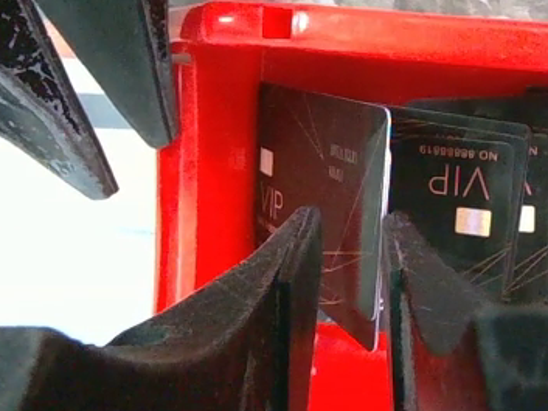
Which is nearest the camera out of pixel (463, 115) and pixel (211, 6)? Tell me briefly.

Looks like pixel (211, 6).

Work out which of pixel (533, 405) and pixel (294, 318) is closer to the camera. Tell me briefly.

Pixel (533, 405) is closest.

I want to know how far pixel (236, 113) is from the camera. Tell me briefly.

196 millimetres from the camera.

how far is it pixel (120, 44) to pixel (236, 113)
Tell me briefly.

My estimate is 43 millimetres.

